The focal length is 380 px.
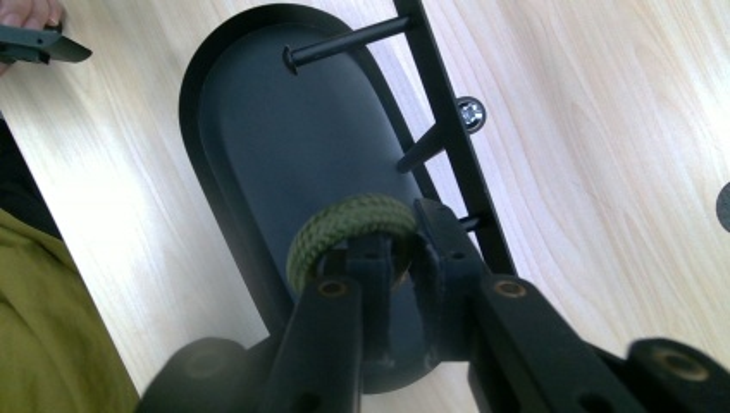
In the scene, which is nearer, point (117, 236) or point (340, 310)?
point (340, 310)

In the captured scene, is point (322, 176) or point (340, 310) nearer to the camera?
point (340, 310)

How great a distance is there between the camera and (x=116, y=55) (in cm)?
29.4

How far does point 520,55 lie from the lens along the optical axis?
298 mm

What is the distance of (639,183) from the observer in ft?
0.99

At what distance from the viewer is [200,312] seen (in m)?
0.30

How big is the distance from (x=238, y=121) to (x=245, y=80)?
0.03 meters

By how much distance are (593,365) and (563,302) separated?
0.958 feet

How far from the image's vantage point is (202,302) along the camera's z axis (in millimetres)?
301

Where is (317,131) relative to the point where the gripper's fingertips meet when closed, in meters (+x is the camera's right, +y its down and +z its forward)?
(-0.046, -0.065, 0.183)

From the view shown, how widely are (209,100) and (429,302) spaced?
273mm

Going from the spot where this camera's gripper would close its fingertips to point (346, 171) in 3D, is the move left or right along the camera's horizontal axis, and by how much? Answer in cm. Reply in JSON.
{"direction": "left", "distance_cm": 2.3}

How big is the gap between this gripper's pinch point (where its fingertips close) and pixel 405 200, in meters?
0.19

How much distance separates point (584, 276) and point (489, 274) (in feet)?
0.92

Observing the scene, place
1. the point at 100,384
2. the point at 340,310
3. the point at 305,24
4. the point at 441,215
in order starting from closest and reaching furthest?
1. the point at 340,310
2. the point at 441,215
3. the point at 305,24
4. the point at 100,384

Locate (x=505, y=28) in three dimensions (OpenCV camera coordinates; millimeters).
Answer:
(112, -142, 297)

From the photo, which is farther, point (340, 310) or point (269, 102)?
point (269, 102)

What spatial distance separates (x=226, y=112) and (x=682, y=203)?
375 millimetres

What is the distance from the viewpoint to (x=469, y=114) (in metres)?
0.12

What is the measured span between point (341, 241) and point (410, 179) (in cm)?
21.1

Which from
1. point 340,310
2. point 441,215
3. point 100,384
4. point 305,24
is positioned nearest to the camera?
point 340,310

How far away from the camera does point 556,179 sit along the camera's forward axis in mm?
302

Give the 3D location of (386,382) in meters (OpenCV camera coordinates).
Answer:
(0.017, 0.135, 0.284)

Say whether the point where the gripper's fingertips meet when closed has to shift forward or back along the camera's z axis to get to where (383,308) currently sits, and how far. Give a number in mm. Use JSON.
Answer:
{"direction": "back", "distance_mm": 34}

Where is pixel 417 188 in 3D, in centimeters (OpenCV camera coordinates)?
(4.2, -1.4, 29.8)

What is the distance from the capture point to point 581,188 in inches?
11.89

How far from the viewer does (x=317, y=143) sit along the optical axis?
0.30 m
